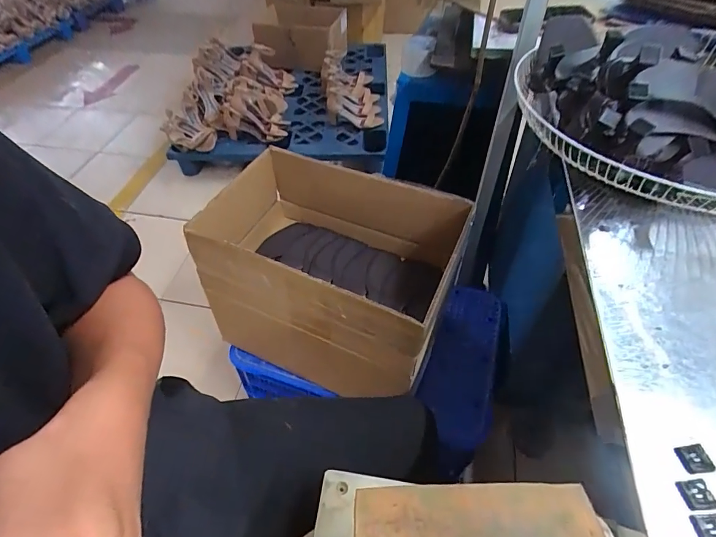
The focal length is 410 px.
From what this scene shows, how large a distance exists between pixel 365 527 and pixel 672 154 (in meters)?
0.507

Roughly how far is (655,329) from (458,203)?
0.434 metres

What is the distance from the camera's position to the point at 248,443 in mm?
487

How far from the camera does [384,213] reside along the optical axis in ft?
2.960

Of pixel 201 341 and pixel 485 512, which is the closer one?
pixel 485 512

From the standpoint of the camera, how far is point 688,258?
1.515ft

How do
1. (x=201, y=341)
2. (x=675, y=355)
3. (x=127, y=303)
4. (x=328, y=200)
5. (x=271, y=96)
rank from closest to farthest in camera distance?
(x=127, y=303) < (x=675, y=355) < (x=328, y=200) < (x=201, y=341) < (x=271, y=96)

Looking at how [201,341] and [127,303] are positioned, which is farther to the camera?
[201,341]

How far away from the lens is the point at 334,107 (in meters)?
2.202

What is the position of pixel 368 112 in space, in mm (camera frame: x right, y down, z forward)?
(42, -773, 2041)

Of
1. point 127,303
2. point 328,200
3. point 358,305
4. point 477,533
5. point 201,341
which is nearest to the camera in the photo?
point 477,533

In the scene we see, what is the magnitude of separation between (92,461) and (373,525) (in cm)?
18.2

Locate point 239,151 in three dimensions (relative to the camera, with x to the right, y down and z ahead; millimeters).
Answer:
(-591, -582, 1999)

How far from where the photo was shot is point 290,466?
0.493m

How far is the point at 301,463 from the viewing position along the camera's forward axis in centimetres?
49.7

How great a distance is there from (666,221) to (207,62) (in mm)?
2594

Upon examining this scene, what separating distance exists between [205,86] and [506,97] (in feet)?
6.392

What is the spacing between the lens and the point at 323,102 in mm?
2313

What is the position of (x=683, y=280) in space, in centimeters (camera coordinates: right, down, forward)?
(32.7, 1.2, 43.7)

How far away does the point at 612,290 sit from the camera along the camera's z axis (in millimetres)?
428

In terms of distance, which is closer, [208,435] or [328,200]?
[208,435]

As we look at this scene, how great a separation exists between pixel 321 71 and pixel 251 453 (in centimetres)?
230.9

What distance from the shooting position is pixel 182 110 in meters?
2.129
